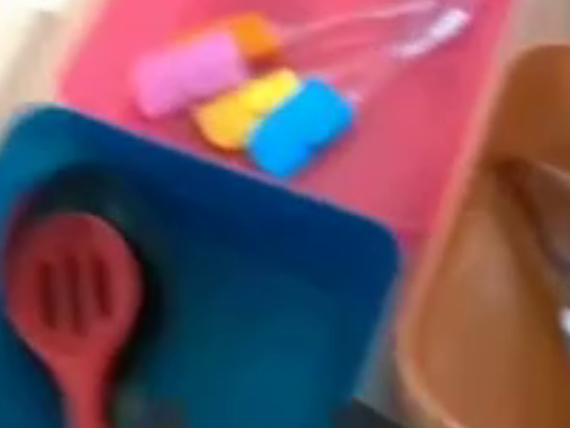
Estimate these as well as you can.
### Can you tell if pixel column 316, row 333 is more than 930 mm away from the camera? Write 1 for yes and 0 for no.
0

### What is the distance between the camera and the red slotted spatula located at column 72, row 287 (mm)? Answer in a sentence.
The camera sees the red slotted spatula located at column 72, row 287 at a depth of 411 mm.

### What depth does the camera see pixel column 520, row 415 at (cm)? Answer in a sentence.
The depth of pixel column 520, row 415 is 43.5 cm.

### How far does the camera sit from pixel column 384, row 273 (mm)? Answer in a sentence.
From where the picture was taken, pixel column 384, row 273 is about 418 mm away.

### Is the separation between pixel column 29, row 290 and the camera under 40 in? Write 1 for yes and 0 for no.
1

